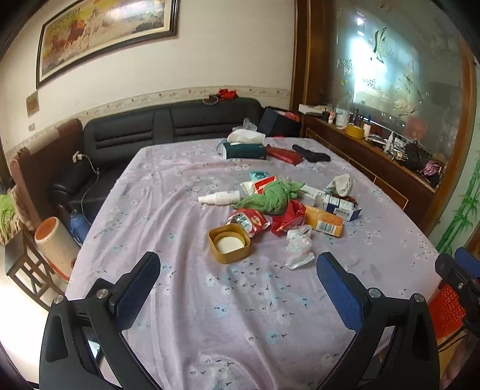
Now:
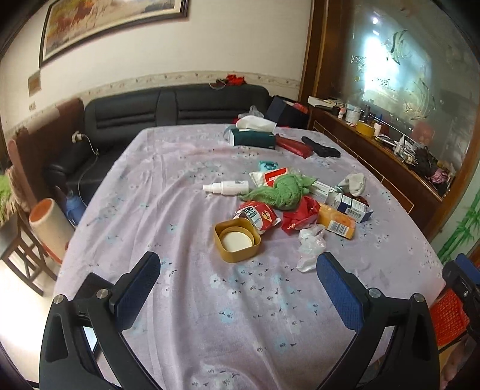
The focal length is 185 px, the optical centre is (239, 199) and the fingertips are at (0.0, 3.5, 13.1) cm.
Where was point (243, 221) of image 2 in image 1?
[234, 227]
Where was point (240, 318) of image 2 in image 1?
[233, 311]
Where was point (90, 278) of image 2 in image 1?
[97, 282]
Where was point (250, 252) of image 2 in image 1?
[242, 254]
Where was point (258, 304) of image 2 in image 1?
[250, 299]
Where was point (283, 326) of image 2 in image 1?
[274, 318]
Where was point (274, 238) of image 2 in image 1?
[264, 241]
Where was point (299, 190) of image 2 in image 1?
[286, 195]
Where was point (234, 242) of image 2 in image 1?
[227, 245]
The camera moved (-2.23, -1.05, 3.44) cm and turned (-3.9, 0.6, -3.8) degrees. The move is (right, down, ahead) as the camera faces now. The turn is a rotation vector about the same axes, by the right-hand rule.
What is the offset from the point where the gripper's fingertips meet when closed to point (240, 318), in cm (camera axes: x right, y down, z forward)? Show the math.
In image 1: (233, 311)
Lens distortion: too large to triangulate
Depth by eye: about 20.6 cm
Right of the camera: about 0.2 cm
Down from the camera: about 15.6 cm
Offset = (right, down, depth) - fingertips = (0.2, 15.6, 20.6) - (0.0, 3.5, 13.1) = (0.2, 12.1, 7.5) cm
Between the fingers? no
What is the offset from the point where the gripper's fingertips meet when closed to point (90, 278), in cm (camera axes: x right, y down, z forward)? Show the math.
In image 1: (97, 282)
Lens distortion: too large to triangulate
Depth by eye: about 19.6 cm
Right of the camera: about -23.1 cm
Down from the camera: about 12.3 cm
Offset = (right, down, depth) - fingertips = (-23.1, 12.3, 19.6) - (0.0, 3.5, 13.1) = (-23.1, 8.8, 6.5) cm
Between the fingers? no
